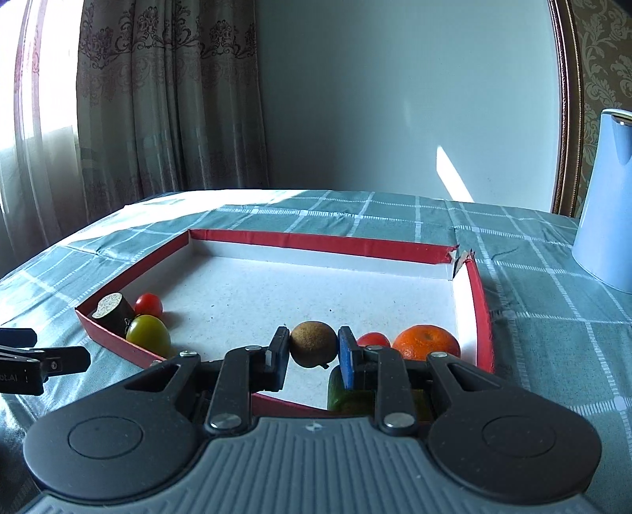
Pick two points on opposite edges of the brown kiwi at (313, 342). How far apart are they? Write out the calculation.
True size ≈ 2.0 cm
Edges: (312, 367), (314, 321)
Apparent size = √((314 − 312)² + (367 − 321)²) = 46 px
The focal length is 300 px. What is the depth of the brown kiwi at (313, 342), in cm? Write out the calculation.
Depth = focal length × true size ÷ apparent size = 300 × 2.0 ÷ 46 = 13.0 cm
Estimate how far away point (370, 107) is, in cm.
95.9
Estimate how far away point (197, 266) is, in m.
0.323
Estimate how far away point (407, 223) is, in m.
0.412
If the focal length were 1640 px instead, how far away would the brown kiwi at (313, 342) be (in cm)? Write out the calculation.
Depth = focal length × true size ÷ apparent size = 1640 × 2.0 ÷ 46 = 71.3 cm
